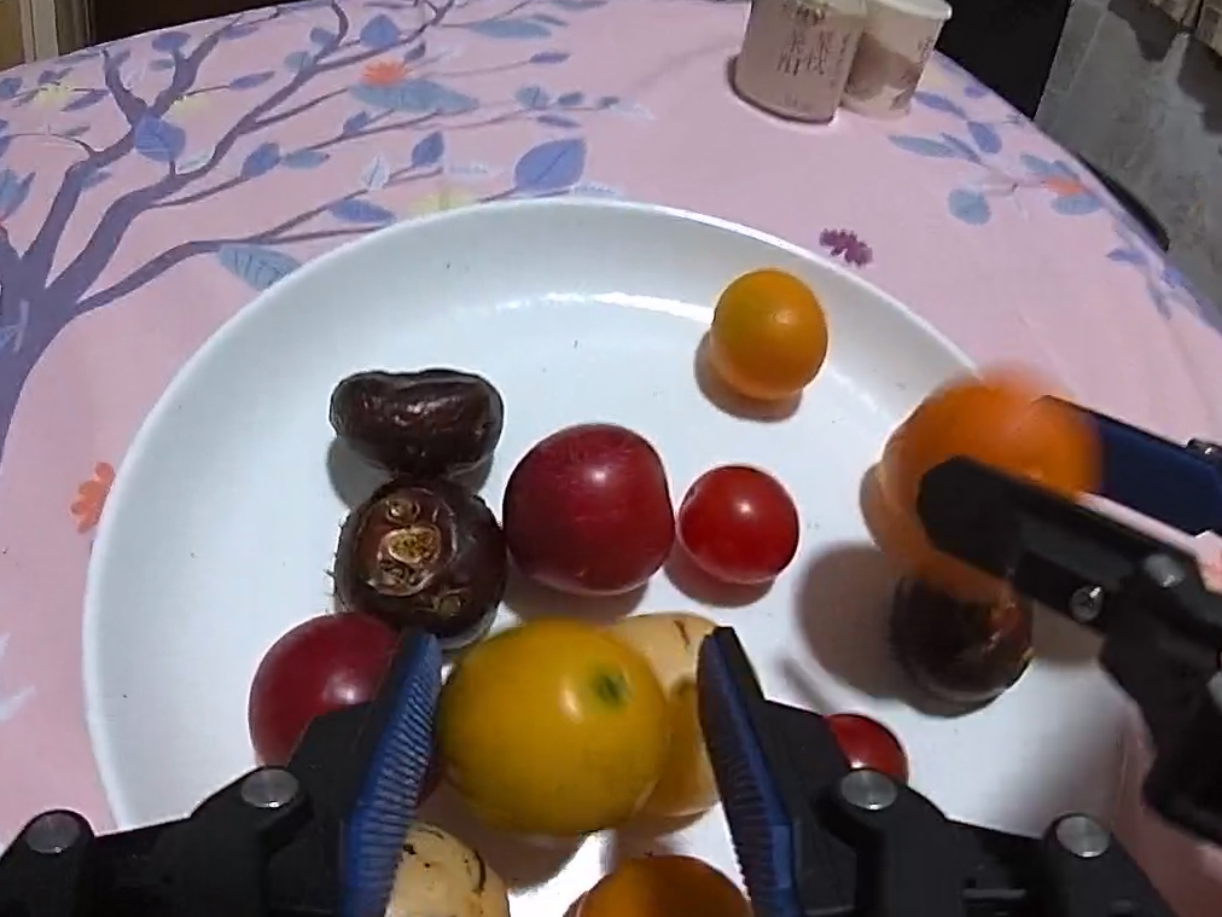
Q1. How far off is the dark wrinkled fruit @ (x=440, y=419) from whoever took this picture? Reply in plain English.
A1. Roughly 7 inches.

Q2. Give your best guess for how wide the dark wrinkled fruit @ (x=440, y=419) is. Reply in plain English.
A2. roughly 1 inch

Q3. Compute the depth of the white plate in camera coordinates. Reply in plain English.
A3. The camera is 9 inches from the white plate.

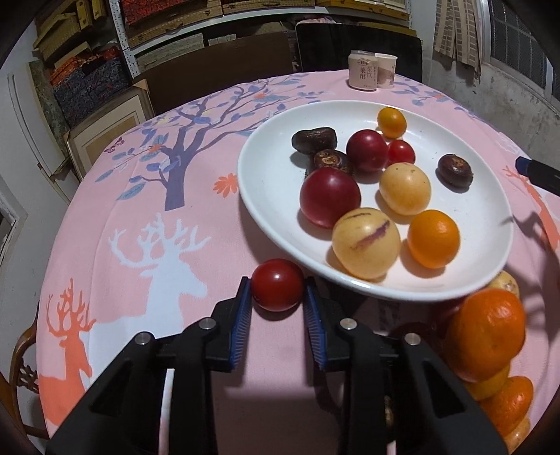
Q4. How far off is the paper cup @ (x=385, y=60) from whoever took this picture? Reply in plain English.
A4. Roughly 12 inches.

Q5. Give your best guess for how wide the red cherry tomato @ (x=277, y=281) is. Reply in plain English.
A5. roughly 1 inch

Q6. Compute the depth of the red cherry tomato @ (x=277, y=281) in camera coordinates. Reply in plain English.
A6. The camera is 4 inches from the red cherry tomato @ (x=277, y=281).

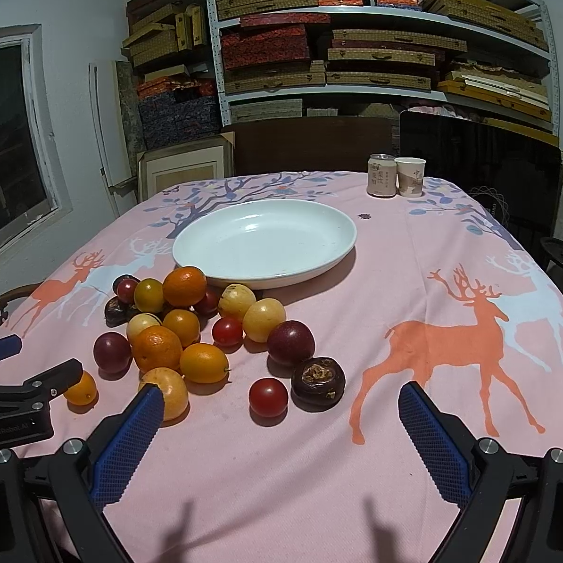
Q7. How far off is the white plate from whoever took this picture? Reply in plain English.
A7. Roughly 17 inches.

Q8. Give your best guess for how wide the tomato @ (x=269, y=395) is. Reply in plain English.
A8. roughly 1 inch

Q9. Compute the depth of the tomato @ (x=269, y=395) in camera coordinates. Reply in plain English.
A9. The camera is 8 inches from the tomato @ (x=269, y=395).

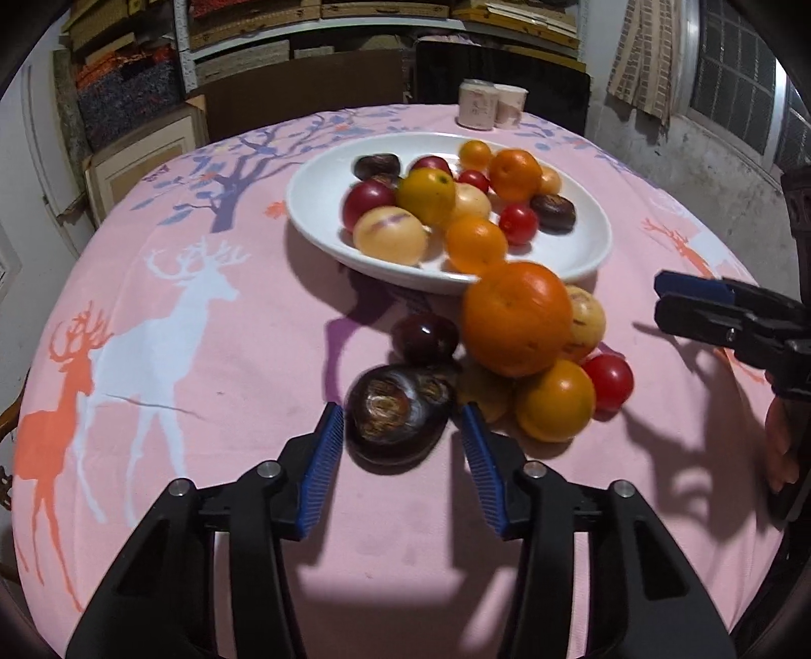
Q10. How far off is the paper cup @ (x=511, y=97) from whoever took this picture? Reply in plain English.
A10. Roughly 16 inches.

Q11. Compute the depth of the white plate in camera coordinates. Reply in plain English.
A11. The camera is 9 inches from the white plate.

